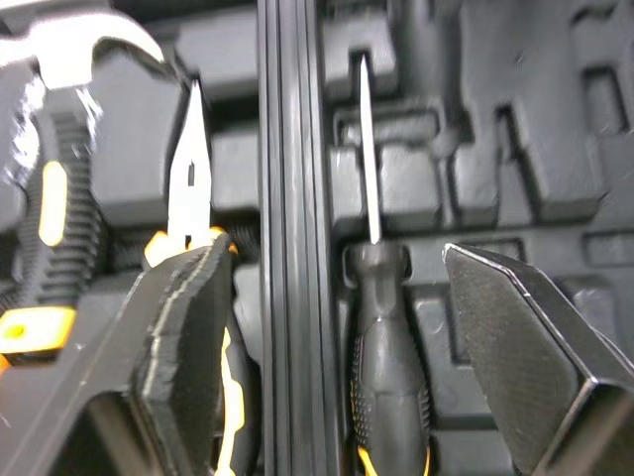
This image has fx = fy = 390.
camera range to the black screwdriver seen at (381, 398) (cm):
12
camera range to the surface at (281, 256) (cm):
14
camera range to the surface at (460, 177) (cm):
14
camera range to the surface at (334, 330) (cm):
14
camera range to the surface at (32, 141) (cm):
18
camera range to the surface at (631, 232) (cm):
14
